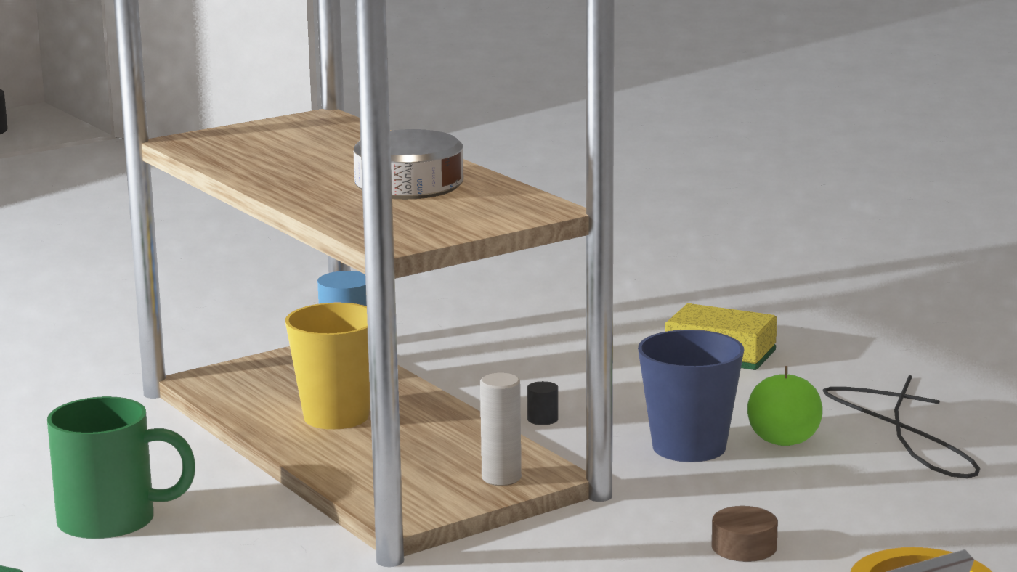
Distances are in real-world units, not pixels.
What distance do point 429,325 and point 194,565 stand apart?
52.4 cm

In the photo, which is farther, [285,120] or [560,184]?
[560,184]

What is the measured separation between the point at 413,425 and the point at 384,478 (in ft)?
0.77

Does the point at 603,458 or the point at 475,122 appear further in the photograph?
the point at 475,122

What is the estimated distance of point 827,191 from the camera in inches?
94.76

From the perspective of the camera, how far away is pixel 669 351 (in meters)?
1.73

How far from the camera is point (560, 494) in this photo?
5.279 feet

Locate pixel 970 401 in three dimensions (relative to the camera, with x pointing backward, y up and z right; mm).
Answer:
(-1806, -100, 399)

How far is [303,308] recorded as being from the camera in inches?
68.74

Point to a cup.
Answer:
[331,363]

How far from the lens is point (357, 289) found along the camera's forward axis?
1.79 metres

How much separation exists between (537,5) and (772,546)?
6.614ft

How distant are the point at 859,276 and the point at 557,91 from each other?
84.7 centimetres

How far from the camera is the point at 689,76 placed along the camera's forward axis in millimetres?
2947

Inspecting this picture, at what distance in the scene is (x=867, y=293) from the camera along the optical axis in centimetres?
207.2

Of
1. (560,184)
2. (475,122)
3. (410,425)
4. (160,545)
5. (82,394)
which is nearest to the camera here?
(160,545)

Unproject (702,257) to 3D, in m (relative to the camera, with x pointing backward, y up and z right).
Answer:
(-2.186, 0.030, 0.203)

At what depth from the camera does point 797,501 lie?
1.62m

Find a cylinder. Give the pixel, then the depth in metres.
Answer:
(543, 403), 1.761 metres
